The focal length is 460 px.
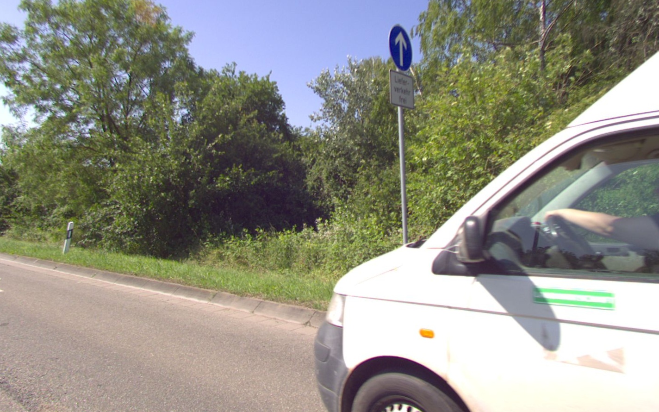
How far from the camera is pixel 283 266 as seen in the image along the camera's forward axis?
1109 cm

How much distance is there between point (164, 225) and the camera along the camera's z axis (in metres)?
14.6

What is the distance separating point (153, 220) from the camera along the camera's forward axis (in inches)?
546

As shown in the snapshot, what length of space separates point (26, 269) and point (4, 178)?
19.8 metres

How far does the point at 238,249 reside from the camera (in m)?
11.9

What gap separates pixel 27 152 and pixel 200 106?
6.06 metres

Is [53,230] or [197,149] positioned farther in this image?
[53,230]

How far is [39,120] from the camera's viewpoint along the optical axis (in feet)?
57.5

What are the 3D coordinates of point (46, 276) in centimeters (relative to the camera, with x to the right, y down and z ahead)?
(-628, 152, 987)

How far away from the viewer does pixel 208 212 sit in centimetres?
1500

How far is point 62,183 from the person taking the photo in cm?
1683

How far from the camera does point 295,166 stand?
67.6 feet

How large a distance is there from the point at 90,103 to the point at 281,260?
30.3 ft

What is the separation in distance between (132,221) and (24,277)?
3.80 meters

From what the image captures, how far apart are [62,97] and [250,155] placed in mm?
7290

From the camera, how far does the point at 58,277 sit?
975 centimetres

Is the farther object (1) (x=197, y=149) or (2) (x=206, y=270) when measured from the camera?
(1) (x=197, y=149)

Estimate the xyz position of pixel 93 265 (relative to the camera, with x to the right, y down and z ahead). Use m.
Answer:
(-5.47, 1.32, 10.36)

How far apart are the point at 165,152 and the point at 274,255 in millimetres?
5316

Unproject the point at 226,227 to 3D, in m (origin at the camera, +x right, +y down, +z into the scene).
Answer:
(-3.32, 0.68, 14.55)

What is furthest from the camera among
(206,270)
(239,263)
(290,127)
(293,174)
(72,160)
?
(290,127)

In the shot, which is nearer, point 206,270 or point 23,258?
point 206,270

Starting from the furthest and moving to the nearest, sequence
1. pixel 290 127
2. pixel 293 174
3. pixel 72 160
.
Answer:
pixel 290 127 → pixel 293 174 → pixel 72 160
